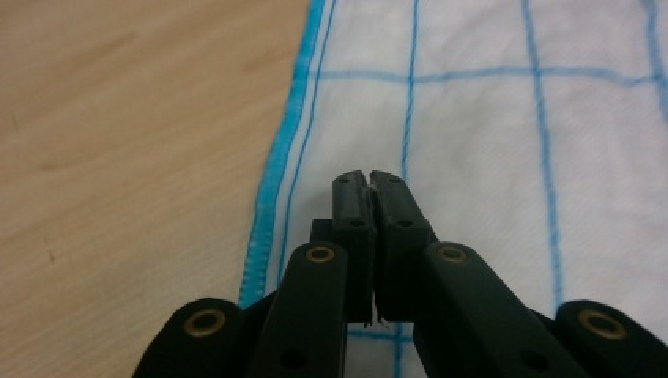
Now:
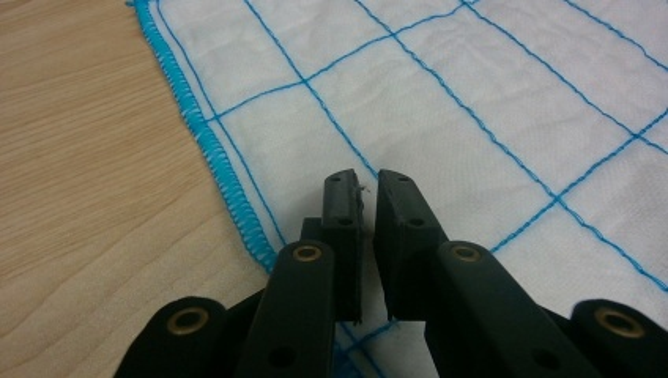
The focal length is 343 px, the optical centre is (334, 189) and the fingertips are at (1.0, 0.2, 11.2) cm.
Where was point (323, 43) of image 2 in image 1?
[454, 51]
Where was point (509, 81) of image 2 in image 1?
out of view
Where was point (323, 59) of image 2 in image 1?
[443, 66]
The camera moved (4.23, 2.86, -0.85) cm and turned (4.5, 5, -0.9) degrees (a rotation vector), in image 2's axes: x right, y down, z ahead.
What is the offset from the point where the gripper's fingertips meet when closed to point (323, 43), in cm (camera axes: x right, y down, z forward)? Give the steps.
Same point in image 1: (454, 51)
Lens distortion: small
Corrected for the turn = (454, 51) rotated by (-4.5, -5, 0.9) degrees = (420, 86)
Disparity in x = 420 - 323 = 97 px
Pixels from centre = 420 - 334 = 86 px
Depth = (focal length * move right - pixels from centre * move ahead) / disparity = (343 * 4.23 - 86 * (-0.85)) / 97 = (1450.89 - (-73.1)) / 97 = 1523.99 / 97 = 15.7 cm
Right of the camera = (x - centre x) * depth / focal length = (323 - 334) * 15.7 / 343 = -0.5 cm
Down from the camera = (y - centre y) * depth / focal length = (43 - 189) * 15.7 / 343 = -6.7 cm
From the fingertips = (right, down, depth) - fingertips = (-0.5, -6.7, 15.7) - (1.0, 0.2, 11.2) = (-1.5, -6.9, 4.5) cm
Between the fingers? no
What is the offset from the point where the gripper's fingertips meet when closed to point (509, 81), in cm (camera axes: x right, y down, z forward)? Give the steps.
Same point in image 1: out of view, so can't triangulate
Depth by eye ≈ 14.5 cm
Right of the camera = (x - centre x) * depth / focal length = (509 - 334) * 14.5 / 343 = 7.4 cm
Down from the camera = (y - centre y) * depth / focal length = (81 - 189) * 14.5 / 343 = -4.6 cm
From the fingertips = (right, down, depth) - fingertips = (7.4, -4.6, 14.5) - (1.0, 0.2, 11.2) = (6.4, -4.8, 3.3) cm
Between the fingers? no
